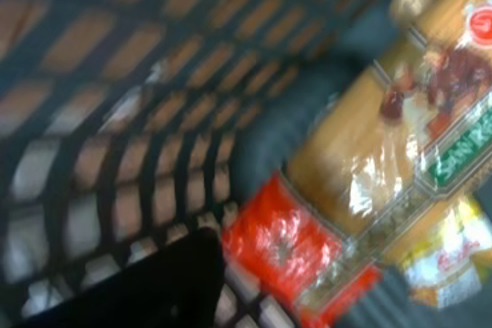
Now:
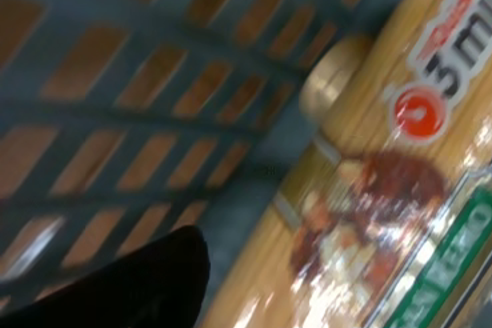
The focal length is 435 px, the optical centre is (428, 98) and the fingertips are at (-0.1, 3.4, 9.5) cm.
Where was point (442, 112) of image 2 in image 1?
out of view
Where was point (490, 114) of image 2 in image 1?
out of view
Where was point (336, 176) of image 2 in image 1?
[421, 59]
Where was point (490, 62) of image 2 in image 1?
out of view
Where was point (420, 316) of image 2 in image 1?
[459, 162]
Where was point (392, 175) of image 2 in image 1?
[460, 65]
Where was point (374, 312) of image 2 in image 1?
[429, 152]
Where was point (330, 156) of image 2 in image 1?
[418, 45]
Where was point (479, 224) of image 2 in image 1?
out of view
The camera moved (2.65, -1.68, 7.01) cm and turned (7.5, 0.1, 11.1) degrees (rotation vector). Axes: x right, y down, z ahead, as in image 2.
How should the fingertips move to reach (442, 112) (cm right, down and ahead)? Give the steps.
Match in image 1: out of view, so can't triangulate
Estimated depth: about 14.4 cm
Right of the camera = (x - centre x) * depth / focal length = (442 - 428) * 14.4 / 435 = 0.5 cm
Down from the camera = (y - centre y) * depth / focal length = (112 - 98) * 14.4 / 435 = 0.5 cm
Offset = (right, down, depth) - fingertips = (0.5, 0.5, 14.4) - (-0.1, 3.4, 9.5) = (0.6, -2.9, 4.9) cm
Would the fingertips close on that exact spot? no
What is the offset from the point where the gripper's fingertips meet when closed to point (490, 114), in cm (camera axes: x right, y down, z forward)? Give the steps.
Match in image 1: out of view, so can't triangulate
Estimated depth: about 14.2 cm
Right of the camera = (x - centre x) * depth / focal length = (490 - 428) * 14.2 / 435 = 2.0 cm
Down from the camera = (y - centre y) * depth / focal length = (114 - 98) * 14.2 / 435 = 0.5 cm
Offset = (right, down, depth) - fingertips = (2.0, 0.5, 14.2) - (-0.1, 3.4, 9.5) = (2.1, -2.9, 4.7) cm
Would the fingertips close on that exact spot? no
